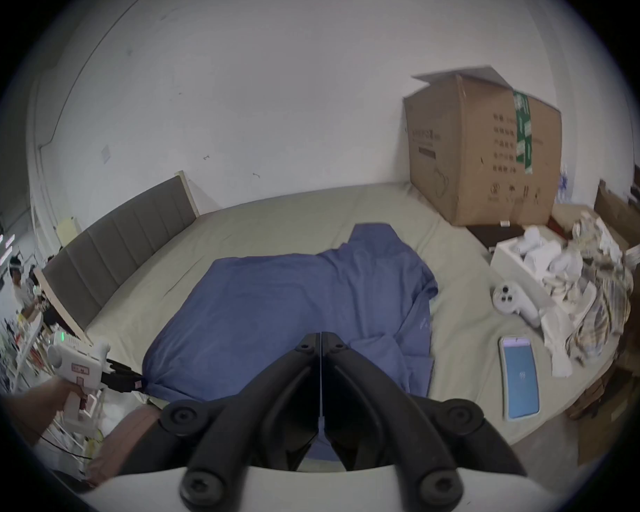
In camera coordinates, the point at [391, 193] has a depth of 89.6 centimetres.
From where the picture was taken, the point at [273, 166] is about 111.3 centimetres away.
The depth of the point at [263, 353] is 32.5 centimetres.
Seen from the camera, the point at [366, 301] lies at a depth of 38.9 centimetres.
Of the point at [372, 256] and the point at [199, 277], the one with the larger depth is the point at [199, 277].
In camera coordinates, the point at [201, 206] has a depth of 131.4 centimetres.
